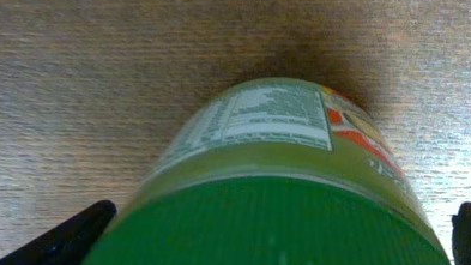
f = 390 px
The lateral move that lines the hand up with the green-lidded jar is 1 millimeter to the left.
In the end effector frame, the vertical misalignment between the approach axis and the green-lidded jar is 24 millimeters up.
